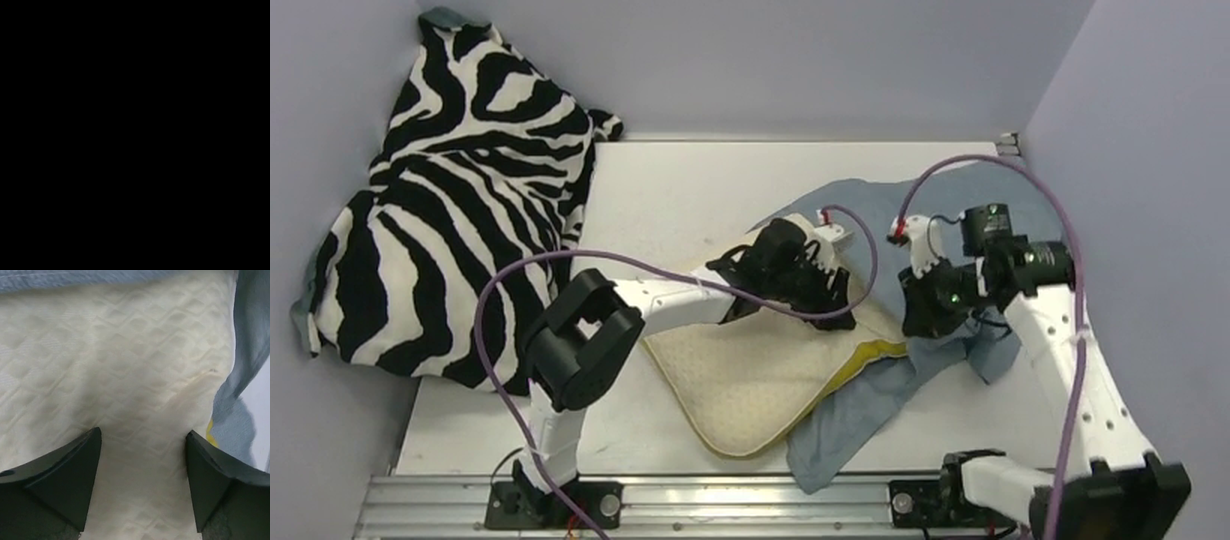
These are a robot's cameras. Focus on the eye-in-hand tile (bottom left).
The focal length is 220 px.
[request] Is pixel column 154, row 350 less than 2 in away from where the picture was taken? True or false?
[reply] False.
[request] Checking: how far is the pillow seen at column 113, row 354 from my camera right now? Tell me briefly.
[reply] The pillow seen at column 113, row 354 has a depth from the camera of 13.8 cm.
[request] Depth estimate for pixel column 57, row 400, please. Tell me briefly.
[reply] Pixel column 57, row 400 is at a depth of 13.6 cm.
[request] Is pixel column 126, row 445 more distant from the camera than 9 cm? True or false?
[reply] True.
